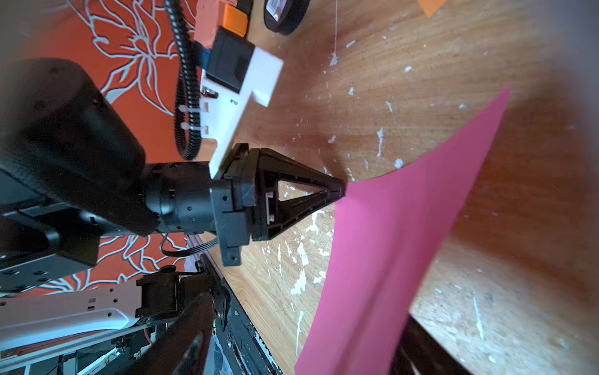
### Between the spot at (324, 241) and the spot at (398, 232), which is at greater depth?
The spot at (324, 241).

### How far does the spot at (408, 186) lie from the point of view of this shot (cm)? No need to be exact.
Around 15 cm.

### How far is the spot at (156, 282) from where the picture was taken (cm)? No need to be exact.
Around 39 cm.

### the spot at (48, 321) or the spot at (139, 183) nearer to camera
The spot at (139, 183).

